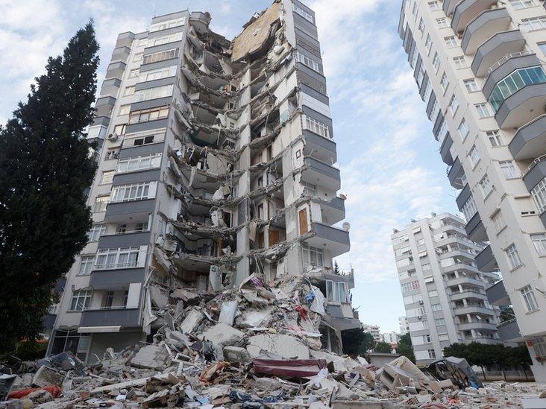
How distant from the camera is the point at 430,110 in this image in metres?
36.4

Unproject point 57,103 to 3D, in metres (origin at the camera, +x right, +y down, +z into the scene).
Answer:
(-9.92, -4.63, 15.48)

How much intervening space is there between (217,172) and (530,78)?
2533 centimetres

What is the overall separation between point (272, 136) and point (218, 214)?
8.72 metres

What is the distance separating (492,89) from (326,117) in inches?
479

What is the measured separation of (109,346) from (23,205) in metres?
14.6

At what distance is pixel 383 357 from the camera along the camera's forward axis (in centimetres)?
3433

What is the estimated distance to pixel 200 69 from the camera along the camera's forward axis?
124 feet

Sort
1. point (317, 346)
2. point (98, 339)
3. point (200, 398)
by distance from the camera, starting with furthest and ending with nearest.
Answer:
1. point (98, 339)
2. point (317, 346)
3. point (200, 398)

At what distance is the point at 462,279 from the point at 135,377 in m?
54.6

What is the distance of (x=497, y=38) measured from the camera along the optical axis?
25.9 m

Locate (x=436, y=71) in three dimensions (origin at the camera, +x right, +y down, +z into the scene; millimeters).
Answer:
(15024, -12228, 32128)

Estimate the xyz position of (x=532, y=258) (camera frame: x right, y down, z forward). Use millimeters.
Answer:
(14851, 3090, 20206)

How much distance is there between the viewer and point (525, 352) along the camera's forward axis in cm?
3280

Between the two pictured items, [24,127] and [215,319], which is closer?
[24,127]

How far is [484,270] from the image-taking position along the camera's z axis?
2780cm

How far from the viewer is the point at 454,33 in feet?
100

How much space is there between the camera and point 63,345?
23.8 metres

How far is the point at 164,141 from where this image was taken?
2948 centimetres

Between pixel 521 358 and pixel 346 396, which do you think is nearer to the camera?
pixel 346 396

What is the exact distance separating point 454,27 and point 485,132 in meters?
11.4

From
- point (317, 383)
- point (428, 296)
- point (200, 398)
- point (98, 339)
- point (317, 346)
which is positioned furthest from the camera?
point (428, 296)

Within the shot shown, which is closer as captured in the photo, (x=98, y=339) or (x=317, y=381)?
(x=317, y=381)
